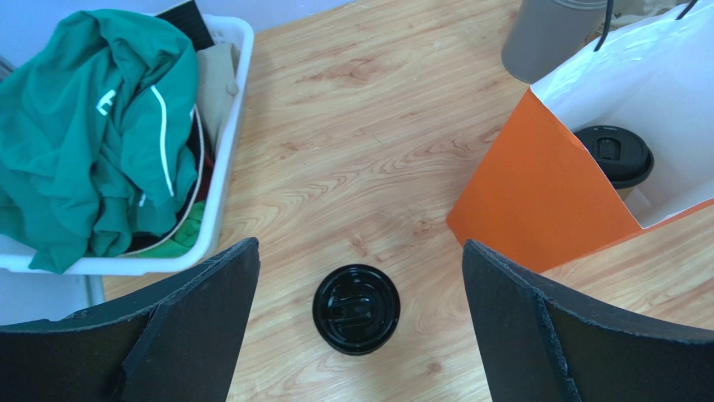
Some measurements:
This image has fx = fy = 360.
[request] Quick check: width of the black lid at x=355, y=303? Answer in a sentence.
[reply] The width of the black lid at x=355, y=303 is 0.089 m.
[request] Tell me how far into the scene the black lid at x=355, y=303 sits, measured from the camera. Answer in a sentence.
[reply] From where the picture was taken, the black lid at x=355, y=303 is about 0.385 m away.
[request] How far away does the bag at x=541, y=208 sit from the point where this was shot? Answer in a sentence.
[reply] The camera is separated from the bag at x=541, y=208 by 0.280 m.
